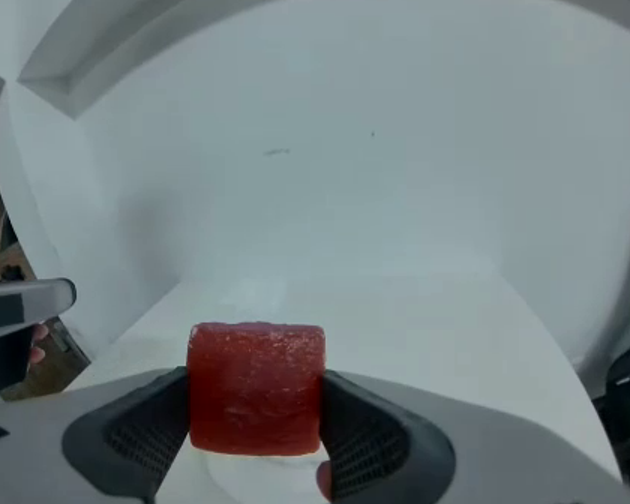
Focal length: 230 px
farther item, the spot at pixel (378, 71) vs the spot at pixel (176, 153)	spot at pixel (176, 153)
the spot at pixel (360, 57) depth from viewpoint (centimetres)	31.5
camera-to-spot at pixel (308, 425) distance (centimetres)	8.2
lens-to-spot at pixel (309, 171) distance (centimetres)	40.6
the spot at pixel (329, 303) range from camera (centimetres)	42.2
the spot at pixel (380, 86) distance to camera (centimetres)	33.3
